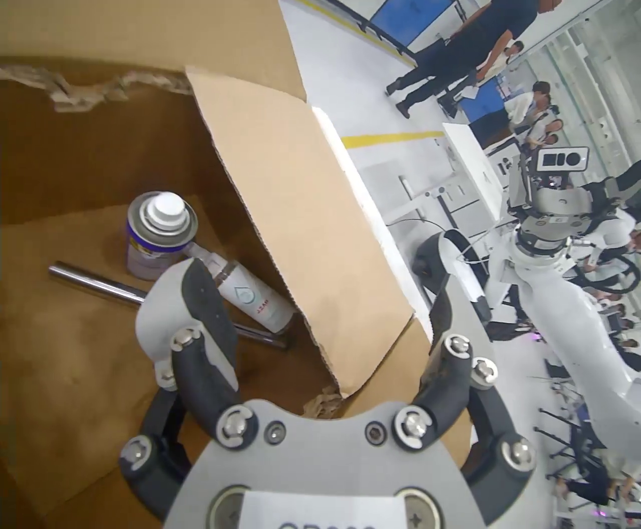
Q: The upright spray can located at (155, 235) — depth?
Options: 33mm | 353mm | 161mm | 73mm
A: 161mm
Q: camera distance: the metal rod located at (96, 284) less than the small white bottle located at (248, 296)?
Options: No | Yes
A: Yes
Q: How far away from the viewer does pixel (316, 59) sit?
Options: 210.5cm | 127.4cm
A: 210.5cm
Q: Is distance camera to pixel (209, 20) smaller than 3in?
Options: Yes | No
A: No
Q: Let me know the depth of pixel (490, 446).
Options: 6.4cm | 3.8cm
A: 6.4cm
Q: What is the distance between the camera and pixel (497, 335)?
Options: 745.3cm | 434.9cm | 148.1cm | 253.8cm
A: 253.8cm
